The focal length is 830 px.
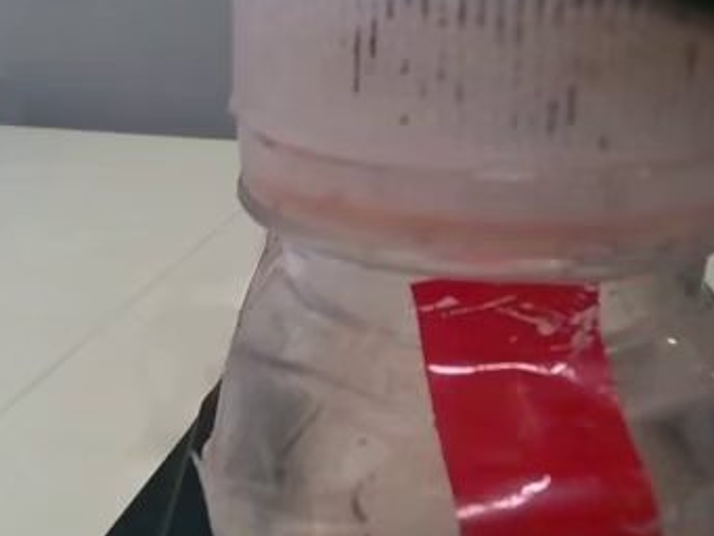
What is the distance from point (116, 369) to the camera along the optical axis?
37.0 centimetres

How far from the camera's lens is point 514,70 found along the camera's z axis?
2.47 inches

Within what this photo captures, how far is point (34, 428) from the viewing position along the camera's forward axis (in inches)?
13.16

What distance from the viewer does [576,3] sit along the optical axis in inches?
2.44

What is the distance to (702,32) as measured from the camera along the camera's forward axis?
64mm

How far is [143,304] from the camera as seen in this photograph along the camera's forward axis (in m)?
0.425

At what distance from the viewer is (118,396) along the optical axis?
1.152 ft

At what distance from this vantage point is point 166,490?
69mm
